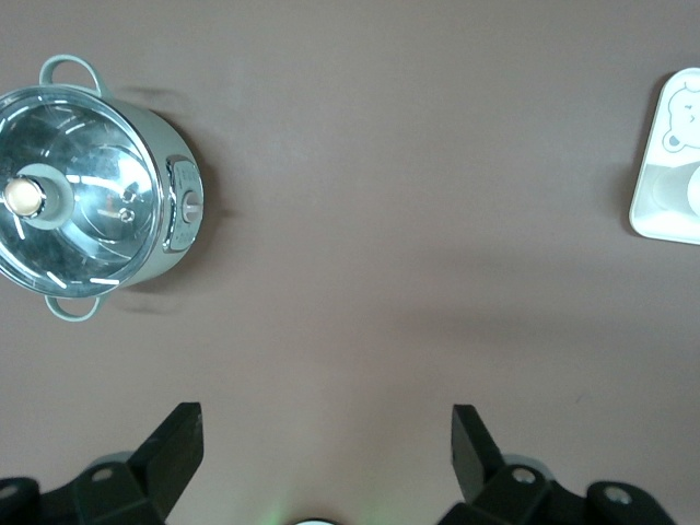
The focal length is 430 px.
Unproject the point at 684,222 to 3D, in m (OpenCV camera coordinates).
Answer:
(0.456, -0.062, 0.579)

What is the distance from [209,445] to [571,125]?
2.371ft

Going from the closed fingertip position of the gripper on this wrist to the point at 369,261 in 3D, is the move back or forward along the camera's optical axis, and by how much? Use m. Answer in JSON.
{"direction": "forward", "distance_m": 0.451}

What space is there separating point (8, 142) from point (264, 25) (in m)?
0.345

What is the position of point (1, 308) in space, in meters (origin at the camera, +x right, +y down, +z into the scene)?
(-0.548, 0.065, 0.655)

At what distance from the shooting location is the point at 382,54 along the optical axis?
1.855ft

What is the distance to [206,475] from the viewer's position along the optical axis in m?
0.691

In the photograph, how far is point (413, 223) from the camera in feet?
1.976

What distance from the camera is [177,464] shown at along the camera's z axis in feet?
0.433

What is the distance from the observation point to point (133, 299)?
0.643 metres

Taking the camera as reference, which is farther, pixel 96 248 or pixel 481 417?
pixel 481 417

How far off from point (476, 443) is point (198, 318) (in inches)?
23.14

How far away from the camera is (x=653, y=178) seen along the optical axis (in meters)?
0.572

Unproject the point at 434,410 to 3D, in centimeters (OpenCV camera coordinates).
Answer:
(12.5, 22.1, 65.1)

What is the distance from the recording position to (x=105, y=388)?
0.671 meters

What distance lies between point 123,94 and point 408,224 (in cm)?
44.2

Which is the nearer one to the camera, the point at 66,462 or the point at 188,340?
the point at 188,340

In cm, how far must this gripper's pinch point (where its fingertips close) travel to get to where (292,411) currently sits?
53.2

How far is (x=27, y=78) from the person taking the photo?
0.594 metres

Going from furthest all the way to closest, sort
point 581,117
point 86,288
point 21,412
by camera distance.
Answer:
1. point 21,412
2. point 581,117
3. point 86,288

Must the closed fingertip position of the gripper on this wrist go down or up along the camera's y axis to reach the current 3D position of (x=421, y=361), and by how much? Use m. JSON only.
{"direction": "down", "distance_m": 0.080}

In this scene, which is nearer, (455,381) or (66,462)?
(455,381)

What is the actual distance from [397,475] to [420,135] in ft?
1.714

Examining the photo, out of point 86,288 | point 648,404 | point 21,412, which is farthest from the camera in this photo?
point 21,412

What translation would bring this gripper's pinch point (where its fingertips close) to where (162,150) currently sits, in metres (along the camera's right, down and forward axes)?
(-0.214, -0.199, 0.330)

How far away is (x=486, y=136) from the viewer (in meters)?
0.577

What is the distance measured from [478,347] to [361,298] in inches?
7.45
